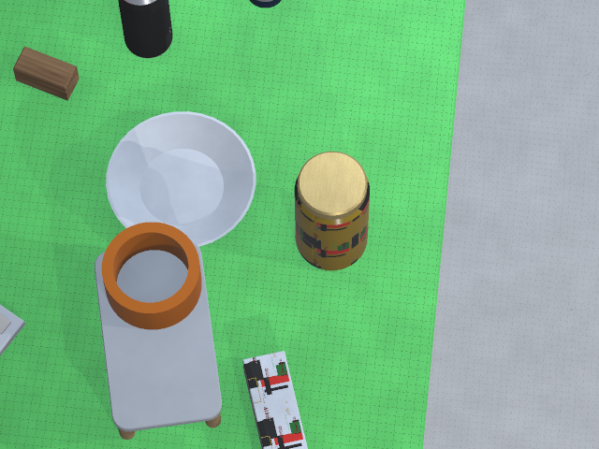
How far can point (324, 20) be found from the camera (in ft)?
8.903

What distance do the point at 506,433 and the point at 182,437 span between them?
94.6 centimetres

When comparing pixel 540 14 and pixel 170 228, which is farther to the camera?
pixel 540 14

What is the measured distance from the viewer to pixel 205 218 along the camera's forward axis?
8.597 ft

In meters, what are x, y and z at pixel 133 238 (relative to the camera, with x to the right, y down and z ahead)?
(-0.168, 0.014, 2.495)

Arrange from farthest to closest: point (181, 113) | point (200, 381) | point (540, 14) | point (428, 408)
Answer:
point (540, 14) → point (428, 408) → point (181, 113) → point (200, 381)

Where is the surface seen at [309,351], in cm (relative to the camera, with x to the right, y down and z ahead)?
(1.0, 13.2, 256.7)

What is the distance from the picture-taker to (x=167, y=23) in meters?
2.648

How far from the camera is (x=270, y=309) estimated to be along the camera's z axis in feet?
8.481

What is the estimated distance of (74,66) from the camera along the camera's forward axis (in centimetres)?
265.7

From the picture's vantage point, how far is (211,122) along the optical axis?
2643 millimetres

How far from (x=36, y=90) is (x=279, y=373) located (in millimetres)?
432

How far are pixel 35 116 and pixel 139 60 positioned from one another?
0.131m

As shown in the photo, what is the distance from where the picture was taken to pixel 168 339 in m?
2.502

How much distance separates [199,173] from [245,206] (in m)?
0.070

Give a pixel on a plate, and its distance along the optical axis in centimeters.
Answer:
(182,176), 263.9 centimeters

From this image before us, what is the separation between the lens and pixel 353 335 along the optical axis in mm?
2573

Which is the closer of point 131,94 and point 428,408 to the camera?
point 131,94
